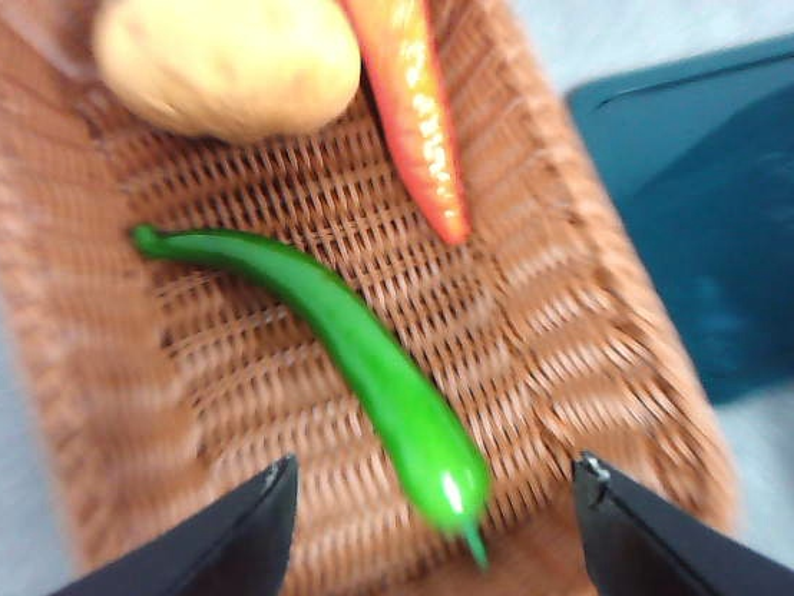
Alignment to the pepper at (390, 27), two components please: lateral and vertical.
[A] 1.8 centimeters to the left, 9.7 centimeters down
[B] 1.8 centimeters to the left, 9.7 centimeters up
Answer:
[B]
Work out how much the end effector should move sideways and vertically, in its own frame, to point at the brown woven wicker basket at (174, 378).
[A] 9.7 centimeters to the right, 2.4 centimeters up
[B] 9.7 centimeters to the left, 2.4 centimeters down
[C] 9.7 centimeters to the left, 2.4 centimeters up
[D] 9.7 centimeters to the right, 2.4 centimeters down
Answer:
[B]
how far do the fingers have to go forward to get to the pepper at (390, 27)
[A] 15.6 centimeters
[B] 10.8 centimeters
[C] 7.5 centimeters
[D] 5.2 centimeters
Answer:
[A]
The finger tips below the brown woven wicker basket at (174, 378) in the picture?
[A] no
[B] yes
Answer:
[B]
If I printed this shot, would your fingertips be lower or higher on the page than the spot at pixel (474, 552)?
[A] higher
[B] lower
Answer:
[A]
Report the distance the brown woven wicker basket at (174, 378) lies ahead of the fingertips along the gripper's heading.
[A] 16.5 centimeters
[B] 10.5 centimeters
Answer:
[B]
